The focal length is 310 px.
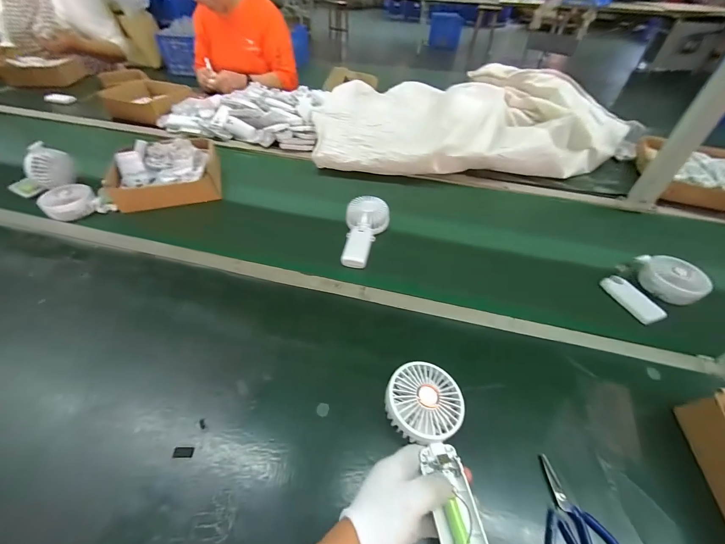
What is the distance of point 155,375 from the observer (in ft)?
1.416

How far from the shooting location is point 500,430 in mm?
398

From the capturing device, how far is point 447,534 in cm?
29.4

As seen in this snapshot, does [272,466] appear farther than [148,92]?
No

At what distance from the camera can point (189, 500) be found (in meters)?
0.335

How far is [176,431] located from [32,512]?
153 mm

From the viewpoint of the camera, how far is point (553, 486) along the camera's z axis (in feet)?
1.121

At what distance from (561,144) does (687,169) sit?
0.261 meters

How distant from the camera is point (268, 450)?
0.373 metres

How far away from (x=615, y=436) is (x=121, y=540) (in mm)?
558

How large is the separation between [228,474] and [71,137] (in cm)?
135.9

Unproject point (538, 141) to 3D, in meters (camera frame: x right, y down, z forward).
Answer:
(0.421, -0.311, 0.735)

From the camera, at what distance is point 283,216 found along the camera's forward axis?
2.370 ft

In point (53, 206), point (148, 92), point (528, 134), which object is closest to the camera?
point (53, 206)

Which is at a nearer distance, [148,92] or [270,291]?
[270,291]

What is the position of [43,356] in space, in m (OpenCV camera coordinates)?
(-0.476, 0.126, 0.460)

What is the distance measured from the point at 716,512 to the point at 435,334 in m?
0.349

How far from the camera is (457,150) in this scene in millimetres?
740

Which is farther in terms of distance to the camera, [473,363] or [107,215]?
[107,215]

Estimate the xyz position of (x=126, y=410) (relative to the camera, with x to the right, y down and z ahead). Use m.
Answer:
(-0.303, 0.178, 0.395)

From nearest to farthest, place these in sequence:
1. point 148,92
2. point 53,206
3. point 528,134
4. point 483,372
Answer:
1. point 483,372
2. point 53,206
3. point 528,134
4. point 148,92

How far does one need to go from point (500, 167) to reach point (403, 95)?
36.8 centimetres

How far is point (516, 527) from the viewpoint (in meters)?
0.329
